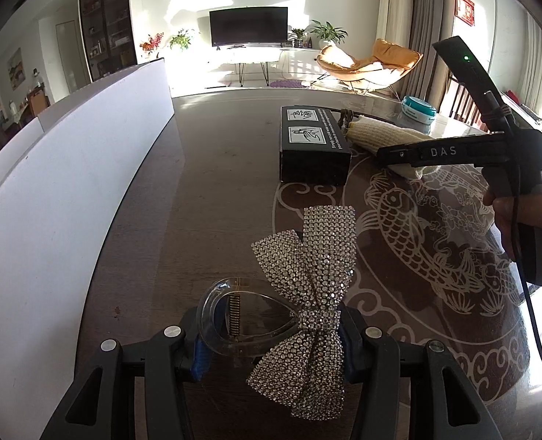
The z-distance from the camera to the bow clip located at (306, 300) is 8.7 cm.
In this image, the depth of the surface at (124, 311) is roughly 11.5 cm.
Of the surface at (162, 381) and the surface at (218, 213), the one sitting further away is the surface at (218, 213).
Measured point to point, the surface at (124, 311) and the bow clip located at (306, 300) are 11.6 cm apart.
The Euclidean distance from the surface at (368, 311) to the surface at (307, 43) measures 293.0 cm.
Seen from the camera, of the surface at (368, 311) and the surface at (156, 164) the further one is the surface at (156, 164).
